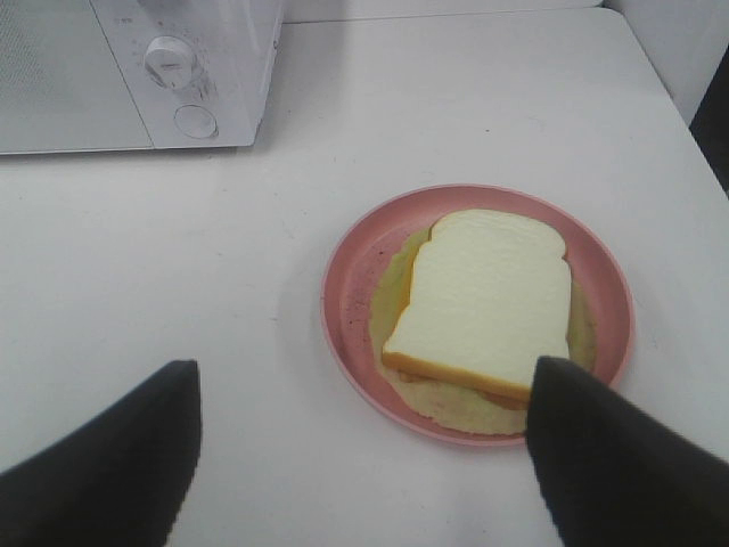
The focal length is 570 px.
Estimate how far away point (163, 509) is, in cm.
9.9
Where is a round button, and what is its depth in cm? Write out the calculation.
Position in the image: (196, 122)
Edge pixels: (174, 121), (215, 121)
Apparent span = 215 − 174 = 41 px
Actual span ≈ 3.6 cm
Depth = focal length × actual span / apparent span = 570 × 3.6 / 41 = 50.0 cm
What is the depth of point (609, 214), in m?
0.47
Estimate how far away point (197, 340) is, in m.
0.41
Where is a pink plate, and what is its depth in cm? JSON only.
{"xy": [360, 259], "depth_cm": 43.3}
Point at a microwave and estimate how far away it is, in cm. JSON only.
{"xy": [103, 74], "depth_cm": 46.6}
